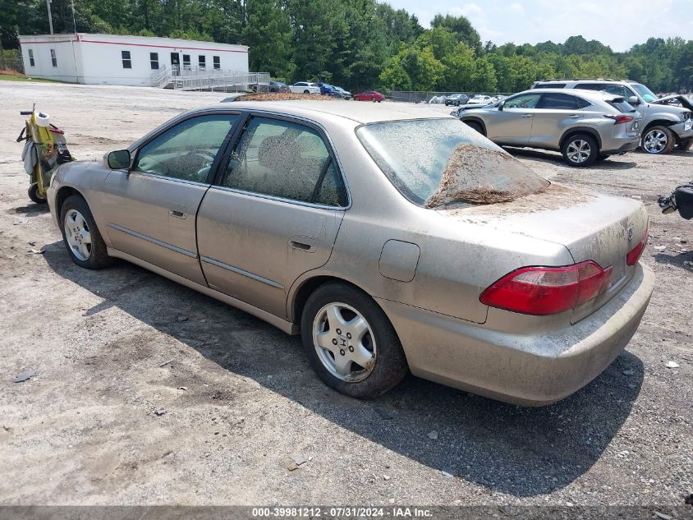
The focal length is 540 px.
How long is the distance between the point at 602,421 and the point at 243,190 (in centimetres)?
262

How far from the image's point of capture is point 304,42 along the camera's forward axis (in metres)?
74.1

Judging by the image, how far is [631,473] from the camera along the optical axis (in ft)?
8.79

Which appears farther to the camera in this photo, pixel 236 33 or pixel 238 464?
pixel 236 33

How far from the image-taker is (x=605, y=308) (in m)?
2.92

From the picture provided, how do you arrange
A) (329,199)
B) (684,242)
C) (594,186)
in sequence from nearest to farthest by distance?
(329,199) → (684,242) → (594,186)

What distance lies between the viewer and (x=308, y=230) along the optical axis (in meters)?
3.17

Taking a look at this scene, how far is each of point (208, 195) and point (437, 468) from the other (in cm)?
234

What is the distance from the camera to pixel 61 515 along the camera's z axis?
2347mm

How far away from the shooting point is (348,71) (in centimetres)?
7675

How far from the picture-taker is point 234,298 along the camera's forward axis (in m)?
3.81

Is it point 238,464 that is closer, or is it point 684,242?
point 238,464

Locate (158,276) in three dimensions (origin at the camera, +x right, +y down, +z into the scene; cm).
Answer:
(-177, 15, 505)

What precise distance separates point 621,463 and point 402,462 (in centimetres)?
112

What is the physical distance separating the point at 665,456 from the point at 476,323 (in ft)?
4.19

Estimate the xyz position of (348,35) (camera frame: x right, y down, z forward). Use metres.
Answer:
(0.30, -32.13, 77.13)

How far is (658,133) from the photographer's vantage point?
1536 centimetres

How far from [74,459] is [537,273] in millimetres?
2431

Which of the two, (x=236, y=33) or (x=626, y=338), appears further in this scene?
(x=236, y=33)

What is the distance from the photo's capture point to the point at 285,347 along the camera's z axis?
385cm

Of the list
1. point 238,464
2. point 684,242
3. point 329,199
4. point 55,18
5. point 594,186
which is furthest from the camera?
point 55,18

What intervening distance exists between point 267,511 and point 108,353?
6.06 feet

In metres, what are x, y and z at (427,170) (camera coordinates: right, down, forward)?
(0.48, -0.53, 3.20)
